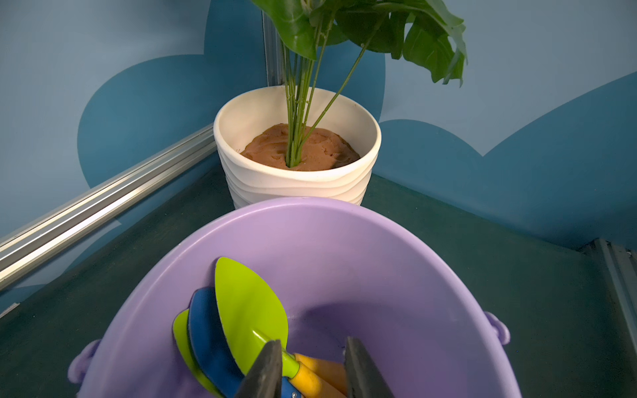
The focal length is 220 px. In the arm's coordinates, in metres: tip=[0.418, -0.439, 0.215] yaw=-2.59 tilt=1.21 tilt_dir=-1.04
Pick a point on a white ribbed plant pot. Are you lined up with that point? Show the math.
White ribbed plant pot: pixel (296, 186)
Going straight down, the gripper lands at: (304, 388)
Error right in the picture ≈ -0.016 m
Error up in the picture ≈ 0.139 m
Picture right, in the arm's axes = (cos(yaw), sin(yaw)) = (cos(-2.59), sin(-2.59)) = (-0.852, -0.524)
Picture up, in the arm's axes = (-sin(yaw), cos(yaw)) = (0.524, -0.852)
Move = error right · picture right + error up · picture up = -0.016 · (-0.852, -0.524) + 0.139 · (0.524, -0.852) = (0.086, -0.110) m
Target = tip + move = (0.418, -0.439) + (0.086, -0.110) = (0.504, -0.549) m
Length of the move = √(0.086² + (-0.110)²) = 0.140 m
Lined up (within 0.02 m)? 0.140 ≥ 0.02, so no
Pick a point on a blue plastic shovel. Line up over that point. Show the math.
Blue plastic shovel: pixel (207, 337)
Going straight down, the gripper lands at: (304, 388)
Error right in the picture ≈ -0.067 m
Error up in the picture ≈ 0.017 m
Picture right, in the arm's axes = (cos(yaw), sin(yaw)) = (cos(-2.59), sin(-2.59)) = (-0.852, -0.524)
Picture up, in the arm's axes = (-sin(yaw), cos(yaw)) = (0.524, -0.852)
Move = error right · picture right + error up · picture up = -0.067 · (-0.852, -0.524) + 0.017 · (0.524, -0.852) = (0.066, 0.021) m
Target = tip + move = (0.418, -0.439) + (0.066, 0.021) = (0.484, -0.418) m
Length of the move = √(0.066² + 0.021²) = 0.069 m
Lined up already (within 0.02 m)? 0.069 ≥ 0.02, so no
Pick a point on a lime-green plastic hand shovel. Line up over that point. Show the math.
Lime-green plastic hand shovel: pixel (251, 309)
Going straight down, the gripper lands at: (304, 388)
Error right in the picture ≈ -0.043 m
Error up in the picture ≈ 0.037 m
Picture right, in the arm's axes = (cos(yaw), sin(yaw)) = (cos(-2.59), sin(-2.59)) = (-0.852, -0.524)
Picture up, in the arm's axes = (-sin(yaw), cos(yaw)) = (0.524, -0.852)
Move = error right · picture right + error up · picture up = -0.043 · (-0.852, -0.524) + 0.037 · (0.524, -0.852) = (0.056, -0.009) m
Target = tip + move = (0.418, -0.439) + (0.056, -0.009) = (0.474, -0.448) m
Length of the move = √(0.056² + (-0.009)²) = 0.057 m
Lined up already (within 0.02 m)? 0.057 ≥ 0.02, so no
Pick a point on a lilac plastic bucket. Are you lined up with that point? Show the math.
Lilac plastic bucket: pixel (344, 247)
Going straight down, the gripper lands at: (304, 388)
Error right in the picture ≈ 0.030 m
Error up in the picture ≈ 0.087 m
Picture right, in the arm's axes = (cos(yaw), sin(yaw)) = (cos(-2.59), sin(-2.59)) = (-0.852, -0.524)
Picture up, in the arm's axes = (-sin(yaw), cos(yaw)) = (0.524, -0.852)
Move = error right · picture right + error up · picture up = 0.030 · (-0.852, -0.524) + 0.087 · (0.524, -0.852) = (0.020, -0.090) m
Target = tip + move = (0.418, -0.439) + (0.020, -0.090) = (0.438, -0.529) m
Length of the move = √(0.020² + (-0.090)²) = 0.092 m
Lined up (within 0.02 m)? 0.092 ≥ 0.02, so no
